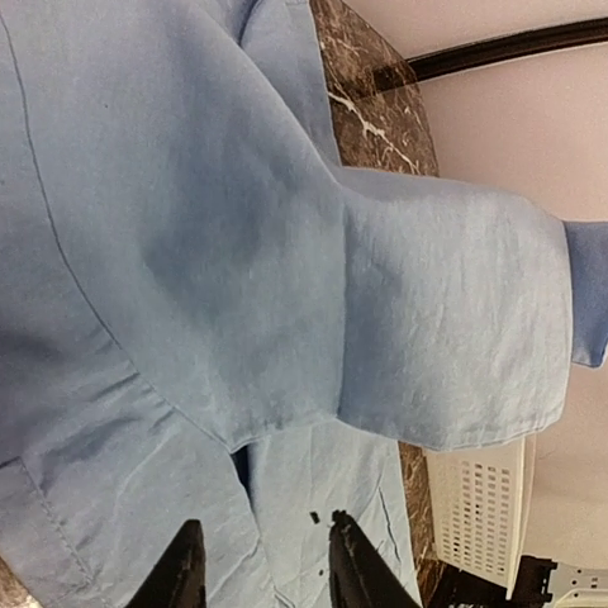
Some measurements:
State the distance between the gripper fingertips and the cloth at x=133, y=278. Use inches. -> 3in
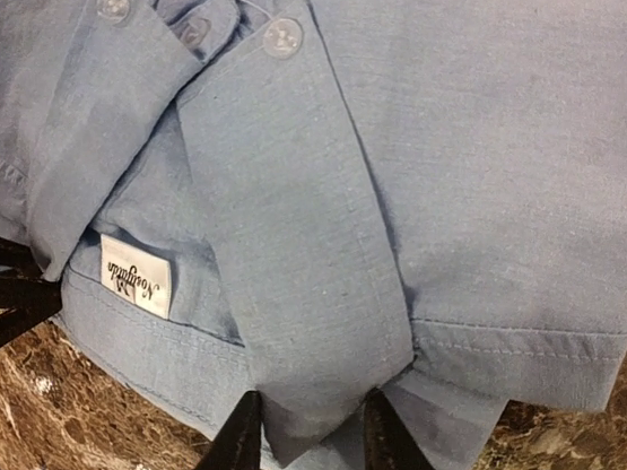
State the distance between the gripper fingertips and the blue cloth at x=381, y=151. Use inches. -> 3in
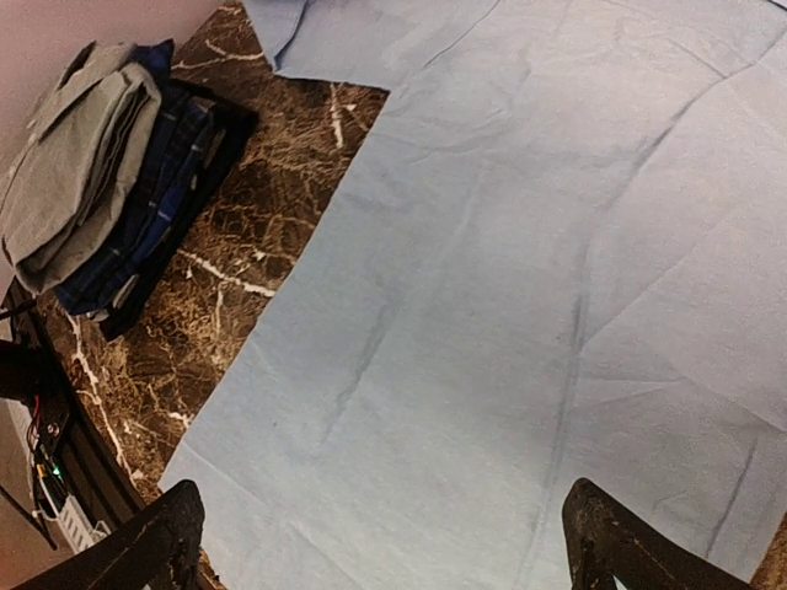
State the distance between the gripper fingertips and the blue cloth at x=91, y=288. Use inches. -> 12in
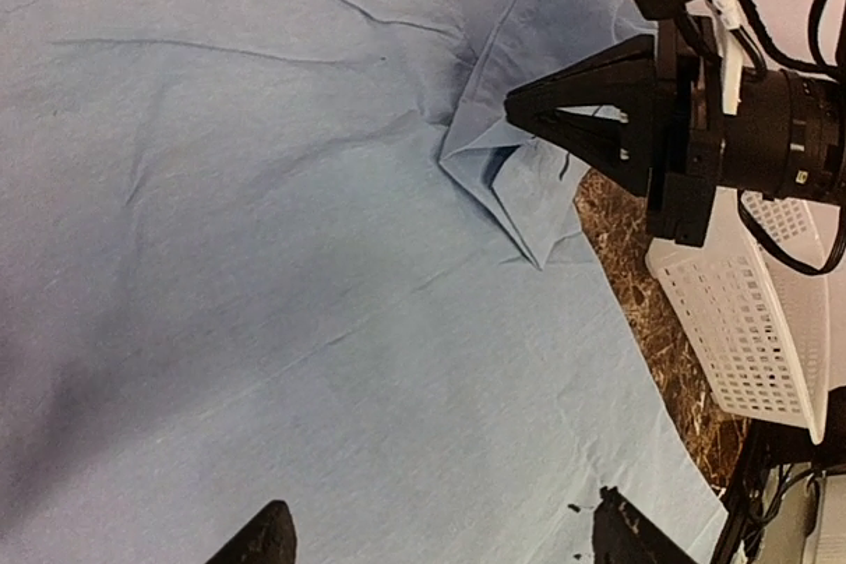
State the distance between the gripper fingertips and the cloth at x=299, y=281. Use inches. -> 5in
